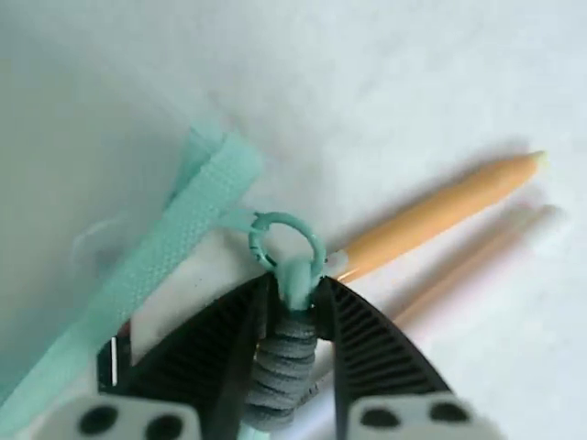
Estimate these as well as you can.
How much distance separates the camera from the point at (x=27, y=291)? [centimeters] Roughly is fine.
13 cm, roughly.
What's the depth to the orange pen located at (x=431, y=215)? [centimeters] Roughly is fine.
Close to 13 cm.
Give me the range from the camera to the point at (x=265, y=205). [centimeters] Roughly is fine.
About 13 cm from the camera.
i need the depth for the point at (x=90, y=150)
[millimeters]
The point at (x=90, y=150) sits about 116 mm away.
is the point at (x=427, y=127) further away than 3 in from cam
yes
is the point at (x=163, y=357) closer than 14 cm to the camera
yes
